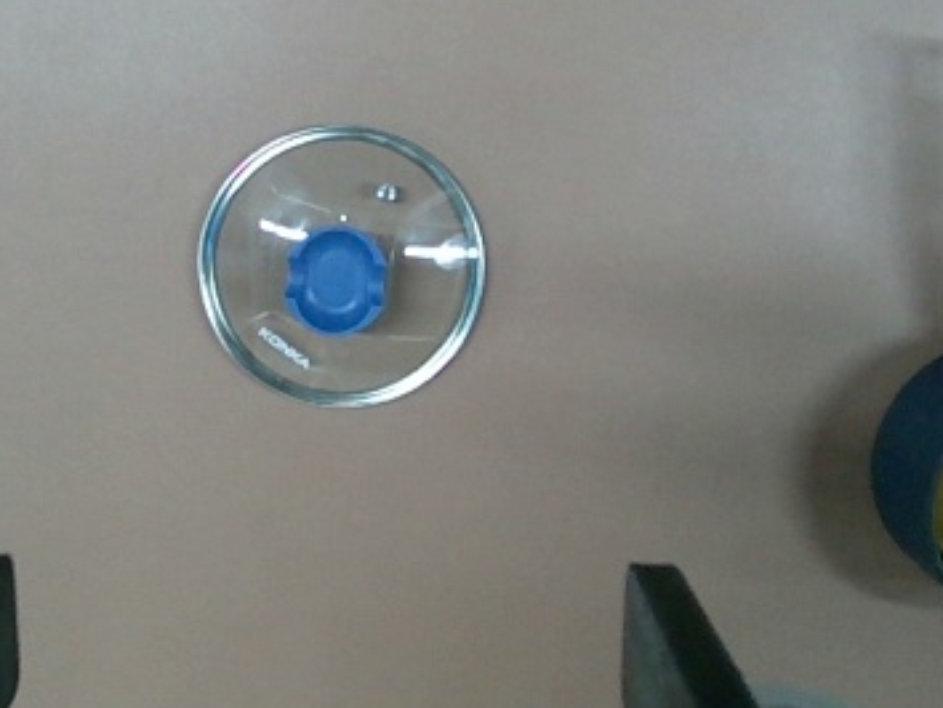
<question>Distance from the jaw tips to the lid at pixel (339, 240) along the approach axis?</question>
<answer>41.7 cm</answer>
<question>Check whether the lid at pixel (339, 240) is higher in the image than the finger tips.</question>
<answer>yes</answer>
